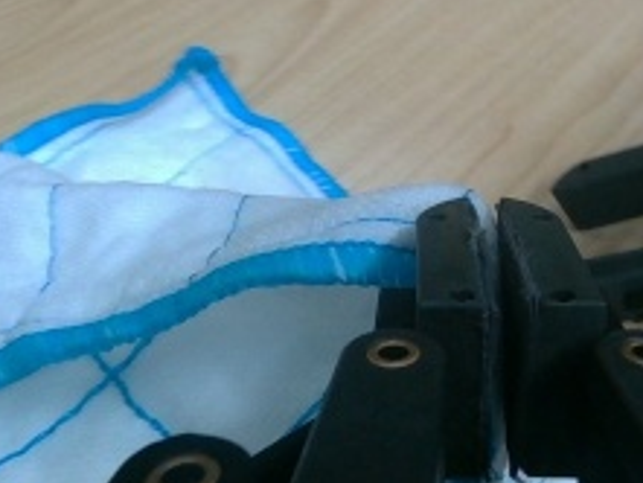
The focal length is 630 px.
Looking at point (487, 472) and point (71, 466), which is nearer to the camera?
point (487, 472)

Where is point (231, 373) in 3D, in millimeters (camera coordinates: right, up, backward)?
(-22, -34, -167)

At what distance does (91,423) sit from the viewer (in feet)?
0.51

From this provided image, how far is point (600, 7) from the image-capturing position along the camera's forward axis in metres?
0.26

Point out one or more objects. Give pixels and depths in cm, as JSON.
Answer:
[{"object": "cloth", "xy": [245, 274], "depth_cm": 12.4}]

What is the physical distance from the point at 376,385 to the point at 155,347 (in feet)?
0.37

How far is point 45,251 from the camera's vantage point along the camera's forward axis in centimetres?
17.6

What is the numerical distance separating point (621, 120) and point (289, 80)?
0.410 ft

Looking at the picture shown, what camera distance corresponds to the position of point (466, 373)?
77 millimetres

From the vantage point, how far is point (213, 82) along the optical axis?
0.22 meters

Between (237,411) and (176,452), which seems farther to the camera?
(237,411)

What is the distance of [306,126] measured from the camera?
0.22 m

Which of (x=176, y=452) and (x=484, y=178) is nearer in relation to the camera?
(x=176, y=452)

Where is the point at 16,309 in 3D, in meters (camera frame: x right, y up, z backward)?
(-0.073, -0.017, -0.167)

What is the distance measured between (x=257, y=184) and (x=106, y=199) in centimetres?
4.5

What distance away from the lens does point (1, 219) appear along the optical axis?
0.18m

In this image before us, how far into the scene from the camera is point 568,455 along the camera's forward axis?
0.254ft

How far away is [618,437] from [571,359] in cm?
1.4
